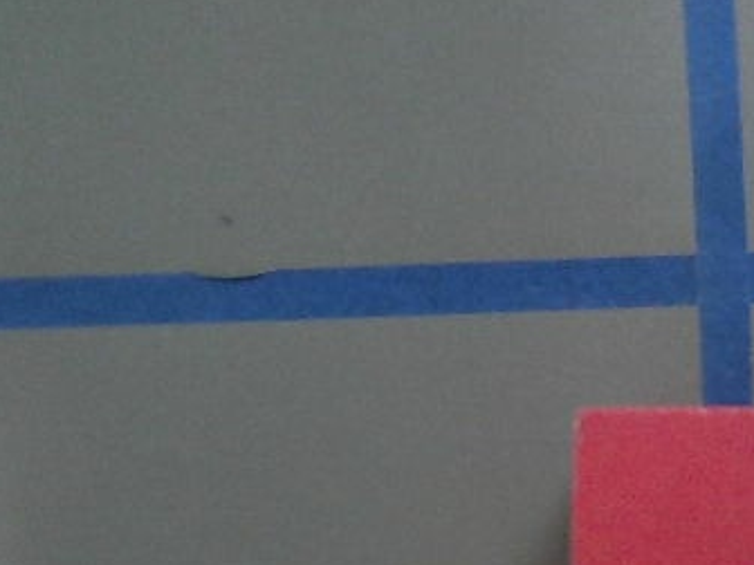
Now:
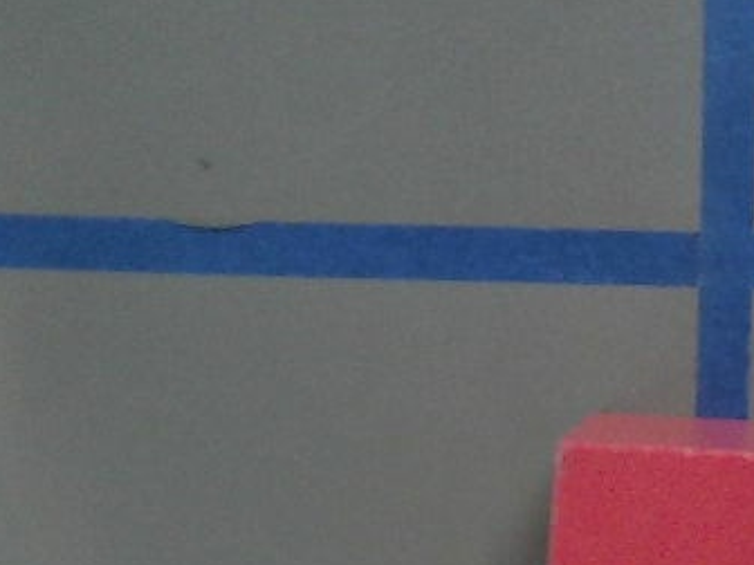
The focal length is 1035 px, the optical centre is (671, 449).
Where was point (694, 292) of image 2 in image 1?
[694, 310]
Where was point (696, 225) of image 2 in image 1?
[692, 248]
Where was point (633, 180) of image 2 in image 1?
[631, 211]
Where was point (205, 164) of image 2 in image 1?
[227, 221]
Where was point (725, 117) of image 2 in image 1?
[713, 149]
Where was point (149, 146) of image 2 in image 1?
[174, 207]
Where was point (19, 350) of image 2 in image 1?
[44, 406]
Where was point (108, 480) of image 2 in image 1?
[128, 529]
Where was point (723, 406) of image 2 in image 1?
hidden
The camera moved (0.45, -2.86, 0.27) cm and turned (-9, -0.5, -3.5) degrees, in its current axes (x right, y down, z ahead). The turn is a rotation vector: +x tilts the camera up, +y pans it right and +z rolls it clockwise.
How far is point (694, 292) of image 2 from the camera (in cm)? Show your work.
Same point in image 1: (694, 310)
Lens distortion: small
Corrected for the turn = (694, 310) rotated by (9, 0.5, 3.5) degrees = (718, 142)
Shift in y = 142 - 292 = -150 px
Pixels from centre = 142 - 449 = -307 px
Depth = (focal length × move down - pixels from centre × move ahead) / shift = (1035 × (-2.86) - (-307) × 0.27) / (-150) = (-2960.1 - (-82.89)) / (-150) = -2877.21 / (-150) = 19.2 cm
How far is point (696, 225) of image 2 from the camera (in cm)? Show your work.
Same point in image 1: (692, 248)
Lens distortion: small
Corrected for the turn = (692, 248) rotated by (9, 0.5, 3.5) degrees = (720, 75)
Shift in y = 75 - 225 = -150 px
Pixels from centre = 75 - 449 = -374 px
Depth = (focal length × move down - pixels from centre × move ahead) / shift = (1035 × (-2.86) - (-374) × 0.27) / (-150) = (-2960.1 - (-100.98)) / (-150) = -2859.12 / (-150) = 19.1 cm
